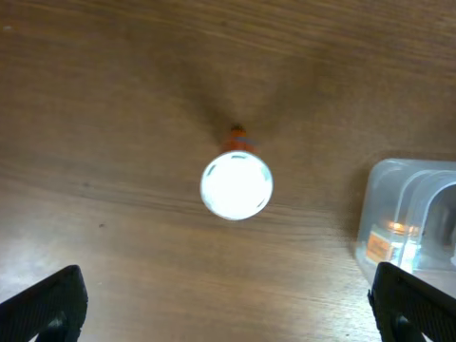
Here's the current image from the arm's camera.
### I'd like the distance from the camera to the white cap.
about 5.8 inches

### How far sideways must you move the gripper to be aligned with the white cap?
right: 0.1 inches

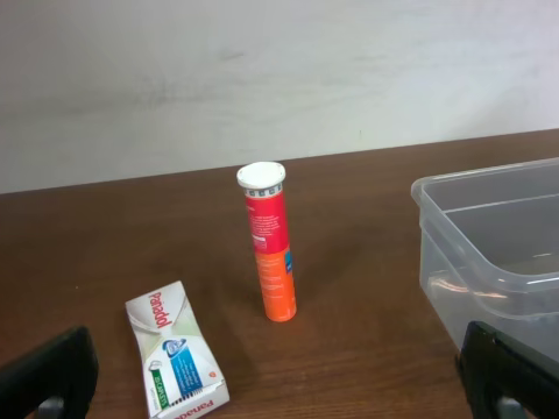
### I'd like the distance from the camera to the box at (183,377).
about 9.8 inches

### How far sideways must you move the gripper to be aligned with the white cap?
left: 0.6 inches

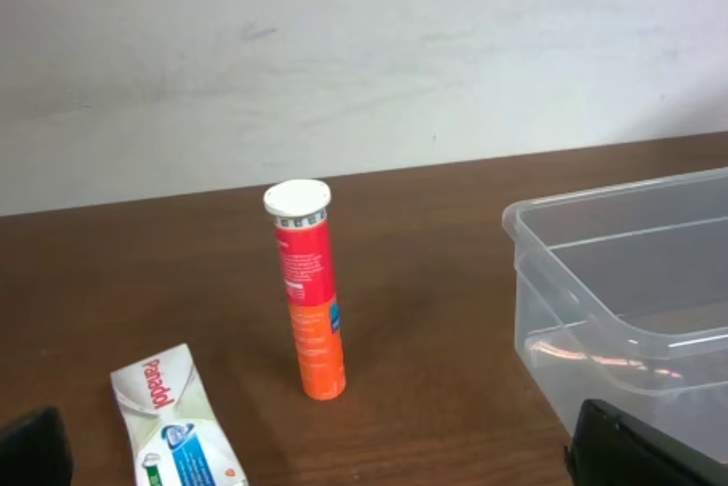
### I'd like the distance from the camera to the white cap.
about 10.5 inches

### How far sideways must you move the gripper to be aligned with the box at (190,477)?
left: 2.5 inches

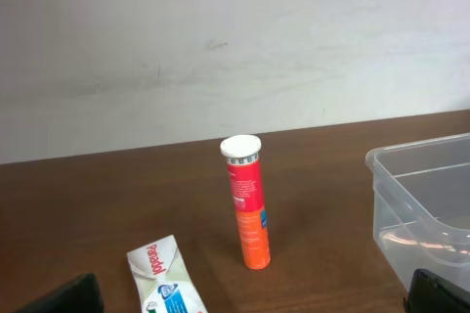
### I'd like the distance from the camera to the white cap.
about 10.5 inches

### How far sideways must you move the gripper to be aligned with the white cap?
left: 0.6 inches

